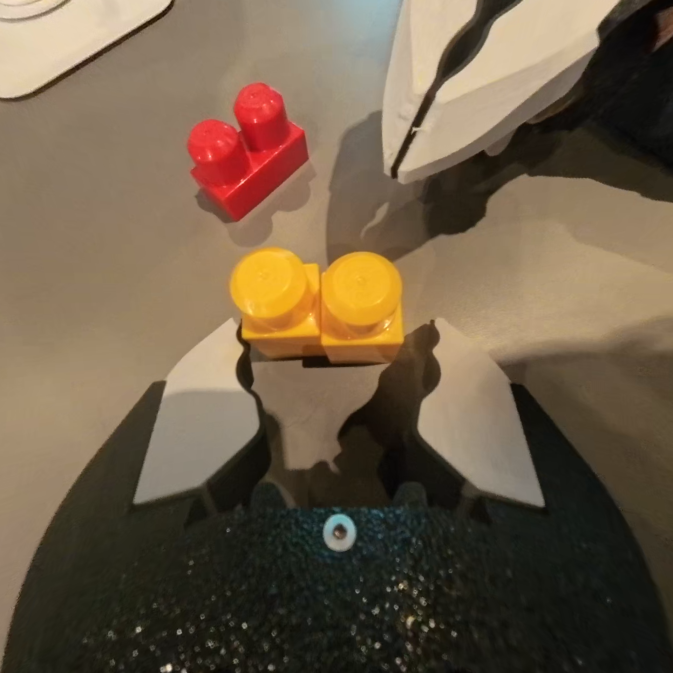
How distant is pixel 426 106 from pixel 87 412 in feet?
0.651

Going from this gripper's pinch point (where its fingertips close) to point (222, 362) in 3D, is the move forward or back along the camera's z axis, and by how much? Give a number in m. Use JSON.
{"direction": "back", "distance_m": 0.049}

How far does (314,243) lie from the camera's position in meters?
0.164

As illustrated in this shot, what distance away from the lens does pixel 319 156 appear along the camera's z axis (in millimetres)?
181

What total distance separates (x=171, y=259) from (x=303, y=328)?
112 mm

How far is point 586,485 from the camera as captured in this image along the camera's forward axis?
6.1cm

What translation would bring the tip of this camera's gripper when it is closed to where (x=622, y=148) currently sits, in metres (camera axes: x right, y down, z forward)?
(0.169, -0.103, 0.024)

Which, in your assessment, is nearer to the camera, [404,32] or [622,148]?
[404,32]

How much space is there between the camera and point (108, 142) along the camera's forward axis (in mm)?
197

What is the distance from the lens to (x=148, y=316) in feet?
0.516

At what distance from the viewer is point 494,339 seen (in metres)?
0.142

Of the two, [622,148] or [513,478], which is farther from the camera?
[622,148]

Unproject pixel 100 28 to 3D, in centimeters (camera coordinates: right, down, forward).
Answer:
(-19.0, -24.8, 22.7)

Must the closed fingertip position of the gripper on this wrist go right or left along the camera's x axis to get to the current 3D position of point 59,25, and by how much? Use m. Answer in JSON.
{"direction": "left", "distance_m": 0.227}

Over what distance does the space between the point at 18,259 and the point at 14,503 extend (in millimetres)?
139

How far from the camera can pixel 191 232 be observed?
6.75 inches

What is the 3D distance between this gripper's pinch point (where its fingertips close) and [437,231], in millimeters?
78

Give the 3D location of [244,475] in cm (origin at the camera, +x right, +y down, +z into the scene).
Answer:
(-2.2, 3.4, 6.9)

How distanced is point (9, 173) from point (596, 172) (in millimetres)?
377

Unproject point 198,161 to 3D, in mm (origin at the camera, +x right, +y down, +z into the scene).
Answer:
(-70, -88, 142)

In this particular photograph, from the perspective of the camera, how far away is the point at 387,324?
0.336ft

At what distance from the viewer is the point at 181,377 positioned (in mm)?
89

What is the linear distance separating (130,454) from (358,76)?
0.257 m

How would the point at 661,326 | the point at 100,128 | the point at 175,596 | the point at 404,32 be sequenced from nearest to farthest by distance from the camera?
1. the point at 175,596
2. the point at 404,32
3. the point at 661,326
4. the point at 100,128

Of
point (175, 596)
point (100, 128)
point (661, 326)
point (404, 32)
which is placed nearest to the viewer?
point (175, 596)

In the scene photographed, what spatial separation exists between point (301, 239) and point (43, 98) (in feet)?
0.789

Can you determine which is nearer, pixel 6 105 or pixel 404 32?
pixel 404 32
